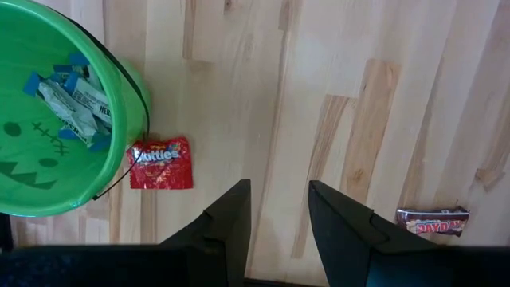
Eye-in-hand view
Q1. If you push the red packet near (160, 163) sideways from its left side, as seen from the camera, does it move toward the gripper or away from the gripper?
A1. toward the gripper

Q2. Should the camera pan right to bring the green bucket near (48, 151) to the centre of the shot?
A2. no

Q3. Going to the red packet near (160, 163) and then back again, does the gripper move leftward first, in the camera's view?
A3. yes

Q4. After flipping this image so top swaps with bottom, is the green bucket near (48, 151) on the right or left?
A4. left

